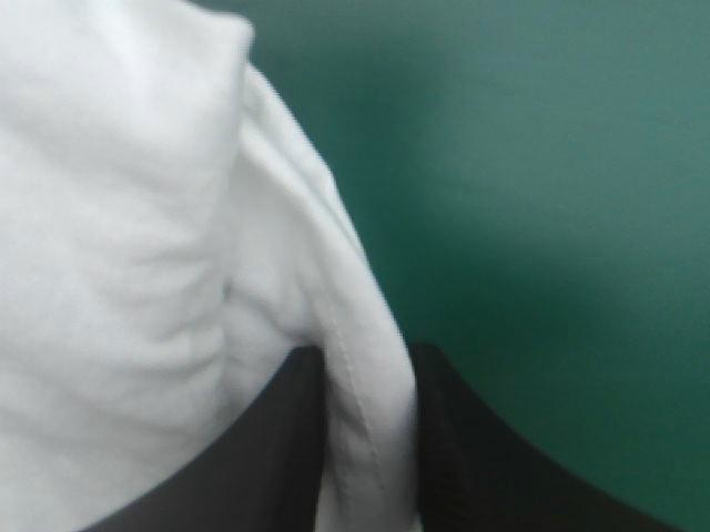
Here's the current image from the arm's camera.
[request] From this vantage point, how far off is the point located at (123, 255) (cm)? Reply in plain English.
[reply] The point located at (123, 255) appears at a camera distance of 10.7 cm.
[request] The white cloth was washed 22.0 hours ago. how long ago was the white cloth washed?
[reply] It was washed 22.0 hours ago.
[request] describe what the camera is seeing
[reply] A blurry close-up of creased white fabric with a stitched edge against a dark green surface, with dark gripper tips at the bottom.
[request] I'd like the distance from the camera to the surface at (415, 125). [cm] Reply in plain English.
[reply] Seen from the camera, the surface at (415, 125) lies at a depth of 9.8 cm.
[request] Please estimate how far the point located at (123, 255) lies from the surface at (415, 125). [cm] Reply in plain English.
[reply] Going straight from the point located at (123, 255) to the surface at (415, 125) covers 6.1 cm.
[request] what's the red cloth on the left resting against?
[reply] The cloth is white, not red, and it's next to a plain green surface.
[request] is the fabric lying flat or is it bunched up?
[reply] It's bunched up, with loose folds and creases.
